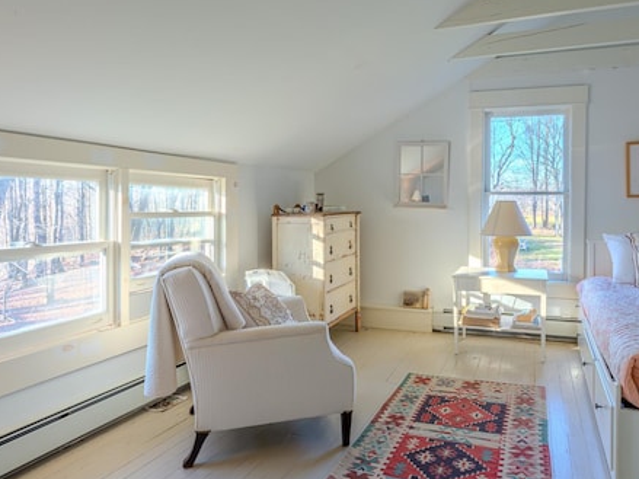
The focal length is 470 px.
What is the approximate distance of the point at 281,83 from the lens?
2.78 metres

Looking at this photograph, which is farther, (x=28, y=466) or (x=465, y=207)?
(x=465, y=207)

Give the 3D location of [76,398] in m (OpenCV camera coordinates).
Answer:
(-1.24, 0.81, 2.58)

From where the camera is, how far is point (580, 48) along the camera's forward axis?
3.78 meters

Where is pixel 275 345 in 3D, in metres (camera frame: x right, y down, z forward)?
(-0.20, 0.50, 2.25)

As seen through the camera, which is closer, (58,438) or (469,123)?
(58,438)

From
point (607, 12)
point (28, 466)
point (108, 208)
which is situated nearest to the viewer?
point (28, 466)

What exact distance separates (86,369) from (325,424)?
4.31 ft

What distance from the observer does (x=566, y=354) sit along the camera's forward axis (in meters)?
3.71

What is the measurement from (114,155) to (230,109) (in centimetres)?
69

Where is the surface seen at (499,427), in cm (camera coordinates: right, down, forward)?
(100, 104, 255)

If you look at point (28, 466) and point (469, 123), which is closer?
point (28, 466)

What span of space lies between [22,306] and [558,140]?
411 cm

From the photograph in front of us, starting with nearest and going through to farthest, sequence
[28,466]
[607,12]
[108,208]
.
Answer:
[28,466], [108,208], [607,12]

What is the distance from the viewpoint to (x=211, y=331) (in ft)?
7.30

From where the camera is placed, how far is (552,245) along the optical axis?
4.09 m

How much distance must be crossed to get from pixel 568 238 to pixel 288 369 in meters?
3.00

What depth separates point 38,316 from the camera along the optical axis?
2.51 m

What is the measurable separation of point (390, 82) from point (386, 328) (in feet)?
7.76

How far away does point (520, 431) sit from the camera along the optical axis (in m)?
2.49

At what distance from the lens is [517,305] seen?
4232 mm

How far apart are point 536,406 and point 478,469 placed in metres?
0.86

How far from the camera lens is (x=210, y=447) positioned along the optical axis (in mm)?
2469
